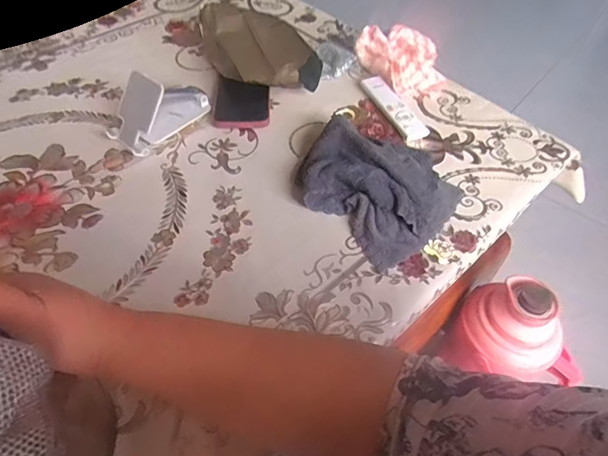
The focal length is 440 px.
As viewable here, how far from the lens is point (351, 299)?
0.456 m

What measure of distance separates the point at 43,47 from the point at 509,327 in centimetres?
85.8

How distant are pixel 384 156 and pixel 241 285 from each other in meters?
0.230

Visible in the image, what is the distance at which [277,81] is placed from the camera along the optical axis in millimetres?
609

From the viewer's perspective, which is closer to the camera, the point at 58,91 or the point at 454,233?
the point at 454,233

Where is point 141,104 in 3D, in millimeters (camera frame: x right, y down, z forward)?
(-210, -159, 568)

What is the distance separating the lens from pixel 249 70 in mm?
630

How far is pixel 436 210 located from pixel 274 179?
0.204 metres

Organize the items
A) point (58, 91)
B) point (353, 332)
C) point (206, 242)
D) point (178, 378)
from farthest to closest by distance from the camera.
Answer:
point (58, 91) > point (206, 242) > point (353, 332) > point (178, 378)

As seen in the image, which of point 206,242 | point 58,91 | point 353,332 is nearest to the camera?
point 353,332

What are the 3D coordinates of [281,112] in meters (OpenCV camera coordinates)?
(-0.032, -0.168, 0.640)

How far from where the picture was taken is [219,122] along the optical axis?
0.616 m

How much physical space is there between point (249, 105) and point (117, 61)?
24.7cm

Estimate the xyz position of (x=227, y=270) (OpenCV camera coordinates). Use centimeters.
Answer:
(-8.3, 4.6, 47.4)

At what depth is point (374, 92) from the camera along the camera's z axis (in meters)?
0.660

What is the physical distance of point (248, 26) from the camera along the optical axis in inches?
26.44

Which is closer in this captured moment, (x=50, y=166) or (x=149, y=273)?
(x=149, y=273)

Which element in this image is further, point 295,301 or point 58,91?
point 58,91

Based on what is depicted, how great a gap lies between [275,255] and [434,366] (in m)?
0.215

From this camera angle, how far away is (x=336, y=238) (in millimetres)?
509

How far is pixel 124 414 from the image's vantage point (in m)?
0.378

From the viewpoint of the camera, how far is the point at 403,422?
0.308 meters

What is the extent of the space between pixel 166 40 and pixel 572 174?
685 mm
